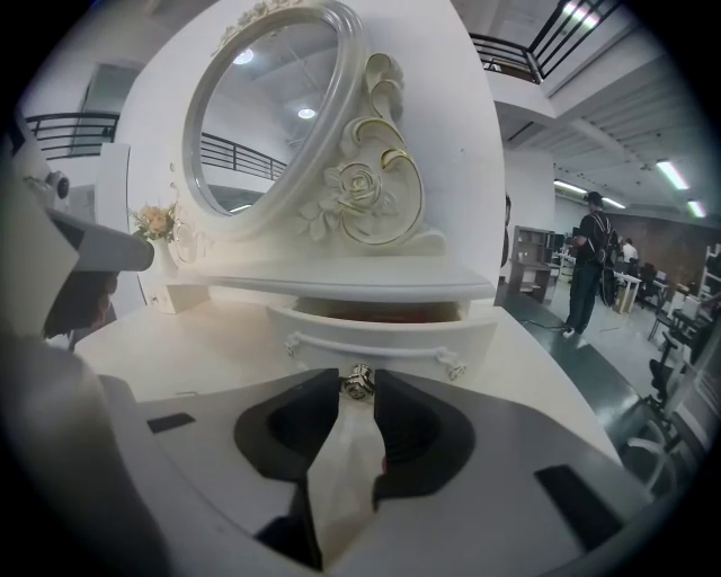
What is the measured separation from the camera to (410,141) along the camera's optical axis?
0.21 meters

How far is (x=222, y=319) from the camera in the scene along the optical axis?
0.27 meters

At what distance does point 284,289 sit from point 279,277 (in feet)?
0.06

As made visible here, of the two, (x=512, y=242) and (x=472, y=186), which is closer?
(x=472, y=186)

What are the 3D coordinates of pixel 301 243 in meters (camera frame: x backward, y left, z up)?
(-0.271, 0.099, 0.070)

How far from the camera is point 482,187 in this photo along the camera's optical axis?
21.1 cm

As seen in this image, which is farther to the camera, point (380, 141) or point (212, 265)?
point (212, 265)

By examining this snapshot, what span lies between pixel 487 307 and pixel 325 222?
31.4cm

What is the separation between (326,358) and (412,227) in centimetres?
19.1

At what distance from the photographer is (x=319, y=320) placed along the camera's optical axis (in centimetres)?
11.2

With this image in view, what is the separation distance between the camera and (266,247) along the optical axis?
11.40 inches

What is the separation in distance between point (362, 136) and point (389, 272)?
19.8 centimetres

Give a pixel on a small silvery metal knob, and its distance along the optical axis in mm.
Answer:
(361, 381), 104 mm

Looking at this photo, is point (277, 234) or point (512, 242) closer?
point (277, 234)

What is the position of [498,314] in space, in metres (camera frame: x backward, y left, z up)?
(-0.234, -0.228, -0.049)

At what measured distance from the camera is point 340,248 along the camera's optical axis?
0.845 ft

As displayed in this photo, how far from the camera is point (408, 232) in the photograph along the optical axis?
0.22 metres

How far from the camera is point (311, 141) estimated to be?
19.8cm
